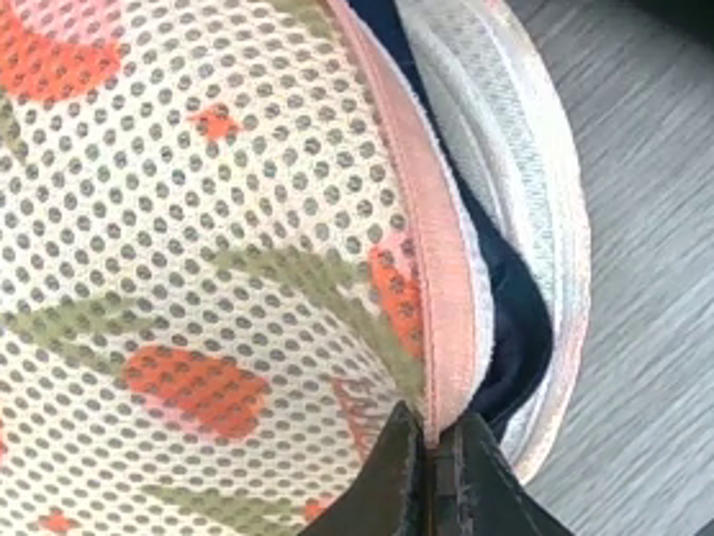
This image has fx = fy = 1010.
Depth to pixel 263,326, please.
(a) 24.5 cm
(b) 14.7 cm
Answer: (b)
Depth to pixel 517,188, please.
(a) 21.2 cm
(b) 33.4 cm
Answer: (a)
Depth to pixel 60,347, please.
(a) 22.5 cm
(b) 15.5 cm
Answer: (b)
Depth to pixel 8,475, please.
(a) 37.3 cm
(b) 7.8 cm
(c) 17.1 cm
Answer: (c)
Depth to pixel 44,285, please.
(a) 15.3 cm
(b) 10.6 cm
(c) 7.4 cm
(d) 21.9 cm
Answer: (a)
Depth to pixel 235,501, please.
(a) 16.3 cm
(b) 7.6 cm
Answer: (a)
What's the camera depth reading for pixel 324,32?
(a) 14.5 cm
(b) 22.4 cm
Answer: (a)
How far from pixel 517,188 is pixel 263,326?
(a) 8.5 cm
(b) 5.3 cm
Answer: (a)
